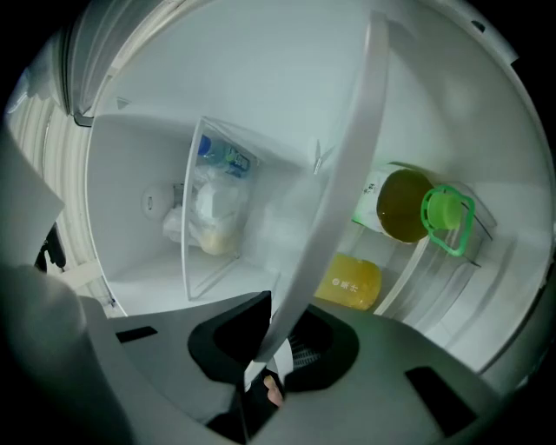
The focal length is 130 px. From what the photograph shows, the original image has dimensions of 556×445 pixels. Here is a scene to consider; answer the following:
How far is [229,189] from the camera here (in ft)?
1.062

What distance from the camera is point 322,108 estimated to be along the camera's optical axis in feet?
0.339

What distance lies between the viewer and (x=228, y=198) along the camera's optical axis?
0.332m

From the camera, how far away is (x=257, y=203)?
1.531 ft

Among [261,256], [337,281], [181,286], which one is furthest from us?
[261,256]

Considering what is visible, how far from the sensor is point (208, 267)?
415mm

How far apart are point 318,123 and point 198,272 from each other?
485mm

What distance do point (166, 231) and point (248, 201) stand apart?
0.955 feet

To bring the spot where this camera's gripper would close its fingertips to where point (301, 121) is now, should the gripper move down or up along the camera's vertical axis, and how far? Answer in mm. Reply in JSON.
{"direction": "up", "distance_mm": 181}

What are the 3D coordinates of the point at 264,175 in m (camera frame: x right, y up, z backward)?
(-0.047, 0.166, -0.439)

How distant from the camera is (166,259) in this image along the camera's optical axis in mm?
372

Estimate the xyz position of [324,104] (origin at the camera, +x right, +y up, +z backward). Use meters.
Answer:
(0.045, 0.114, -0.097)

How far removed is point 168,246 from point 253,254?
321 millimetres

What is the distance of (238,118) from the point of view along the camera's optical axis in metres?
0.163

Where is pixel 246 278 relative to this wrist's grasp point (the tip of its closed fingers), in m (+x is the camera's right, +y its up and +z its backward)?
(-0.103, -0.139, -0.322)

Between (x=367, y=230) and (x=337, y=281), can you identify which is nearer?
(x=337, y=281)

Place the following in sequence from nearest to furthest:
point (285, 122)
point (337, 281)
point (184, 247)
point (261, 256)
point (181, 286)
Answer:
point (285, 122), point (337, 281), point (184, 247), point (181, 286), point (261, 256)

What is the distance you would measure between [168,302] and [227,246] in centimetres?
23.4

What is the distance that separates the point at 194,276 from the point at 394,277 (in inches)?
19.59

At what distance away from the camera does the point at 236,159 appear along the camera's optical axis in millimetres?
307

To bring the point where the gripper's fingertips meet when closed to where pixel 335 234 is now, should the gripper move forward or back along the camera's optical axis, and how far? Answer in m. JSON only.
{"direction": "back", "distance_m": 0.057}

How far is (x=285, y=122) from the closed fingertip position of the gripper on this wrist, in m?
0.195

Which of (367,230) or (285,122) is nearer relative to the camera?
(285,122)

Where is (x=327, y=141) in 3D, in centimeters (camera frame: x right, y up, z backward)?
(7.3, 12.1, -16.9)

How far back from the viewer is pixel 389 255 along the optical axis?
0.320 metres

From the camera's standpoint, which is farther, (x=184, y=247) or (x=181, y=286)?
(x=181, y=286)

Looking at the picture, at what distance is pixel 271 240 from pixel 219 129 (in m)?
0.373
